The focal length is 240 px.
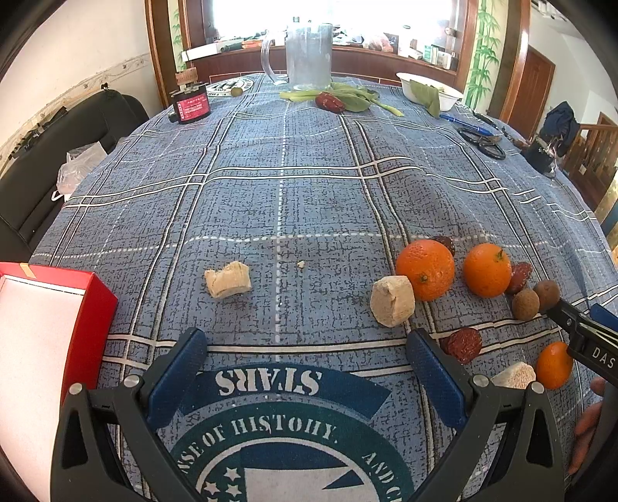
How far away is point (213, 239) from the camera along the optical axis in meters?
0.149

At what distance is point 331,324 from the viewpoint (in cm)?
11.6

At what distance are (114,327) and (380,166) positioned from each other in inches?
9.36

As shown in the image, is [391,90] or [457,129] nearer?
[457,129]

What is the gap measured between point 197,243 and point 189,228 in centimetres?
1.8

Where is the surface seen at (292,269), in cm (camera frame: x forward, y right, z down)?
(13.6, -0.8, 0.4)

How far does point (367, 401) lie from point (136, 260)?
16.7 cm

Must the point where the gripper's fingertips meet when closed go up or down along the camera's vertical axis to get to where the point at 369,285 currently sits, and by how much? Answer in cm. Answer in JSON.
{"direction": "up", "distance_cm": 2.1}

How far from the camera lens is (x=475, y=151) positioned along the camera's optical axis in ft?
0.717

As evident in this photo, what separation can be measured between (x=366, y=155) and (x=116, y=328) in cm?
24.3

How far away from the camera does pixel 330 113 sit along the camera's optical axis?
0.255 meters

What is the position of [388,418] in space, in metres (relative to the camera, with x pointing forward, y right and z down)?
(0.087, 0.038, 0.072)

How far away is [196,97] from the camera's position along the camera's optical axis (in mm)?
269

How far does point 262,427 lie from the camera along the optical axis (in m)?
0.086

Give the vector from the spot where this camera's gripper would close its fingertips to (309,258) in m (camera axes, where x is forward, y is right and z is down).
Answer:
(0.010, 0.002, -0.037)

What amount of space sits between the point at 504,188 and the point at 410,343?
0.723 ft

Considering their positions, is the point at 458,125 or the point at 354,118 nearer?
the point at 354,118

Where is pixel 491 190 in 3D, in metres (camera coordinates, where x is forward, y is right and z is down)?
(0.190, 0.197, -0.076)

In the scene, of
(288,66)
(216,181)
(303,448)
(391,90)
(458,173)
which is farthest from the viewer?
(391,90)

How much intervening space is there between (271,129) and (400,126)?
176mm

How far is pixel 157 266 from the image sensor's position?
5.32 inches

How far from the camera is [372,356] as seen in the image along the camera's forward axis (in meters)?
0.106

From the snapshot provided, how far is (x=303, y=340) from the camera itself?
0.111 metres

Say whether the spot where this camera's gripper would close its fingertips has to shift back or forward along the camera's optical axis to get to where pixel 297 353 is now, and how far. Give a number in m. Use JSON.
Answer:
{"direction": "back", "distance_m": 0.023}

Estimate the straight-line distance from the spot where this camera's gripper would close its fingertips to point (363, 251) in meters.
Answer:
0.056

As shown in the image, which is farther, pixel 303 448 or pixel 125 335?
pixel 125 335

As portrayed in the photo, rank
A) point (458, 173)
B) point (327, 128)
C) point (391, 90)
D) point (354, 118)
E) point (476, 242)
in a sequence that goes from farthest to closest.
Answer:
point (391, 90) > point (354, 118) > point (327, 128) > point (458, 173) > point (476, 242)
